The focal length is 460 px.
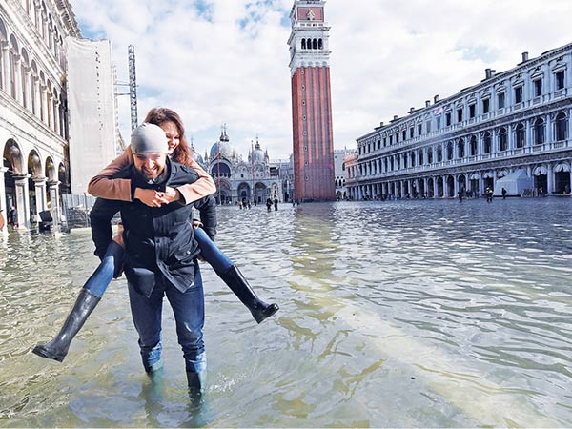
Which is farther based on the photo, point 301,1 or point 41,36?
point 301,1

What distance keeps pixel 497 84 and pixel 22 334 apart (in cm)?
4756

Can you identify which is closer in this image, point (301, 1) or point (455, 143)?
point (455, 143)

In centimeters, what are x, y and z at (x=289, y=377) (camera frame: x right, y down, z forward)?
(2, 109, 306)

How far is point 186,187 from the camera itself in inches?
104

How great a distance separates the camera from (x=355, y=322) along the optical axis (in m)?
4.19

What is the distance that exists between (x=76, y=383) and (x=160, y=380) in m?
0.57

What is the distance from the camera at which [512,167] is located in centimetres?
4193

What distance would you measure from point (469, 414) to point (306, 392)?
3.07 feet

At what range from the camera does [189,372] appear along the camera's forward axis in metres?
2.81

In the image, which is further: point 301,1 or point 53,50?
point 301,1

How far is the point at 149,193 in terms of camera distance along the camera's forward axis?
8.23 feet

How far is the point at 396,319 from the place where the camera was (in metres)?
4.22

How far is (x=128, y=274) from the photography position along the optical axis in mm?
2678

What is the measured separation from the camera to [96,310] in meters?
4.95

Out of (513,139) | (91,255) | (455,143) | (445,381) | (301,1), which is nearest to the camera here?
(445,381)

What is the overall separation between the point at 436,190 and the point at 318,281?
51864 millimetres

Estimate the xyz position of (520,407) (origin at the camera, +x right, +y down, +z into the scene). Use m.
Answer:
(1.30, 1.07, 2.52)

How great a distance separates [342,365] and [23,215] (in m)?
19.5

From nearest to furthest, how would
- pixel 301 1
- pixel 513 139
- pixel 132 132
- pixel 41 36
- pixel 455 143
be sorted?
pixel 132 132, pixel 41 36, pixel 513 139, pixel 455 143, pixel 301 1

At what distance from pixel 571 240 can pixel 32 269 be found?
10.0 meters

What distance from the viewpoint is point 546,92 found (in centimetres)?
3799

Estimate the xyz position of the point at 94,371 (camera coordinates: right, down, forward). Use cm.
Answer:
(-136, 111, 325)
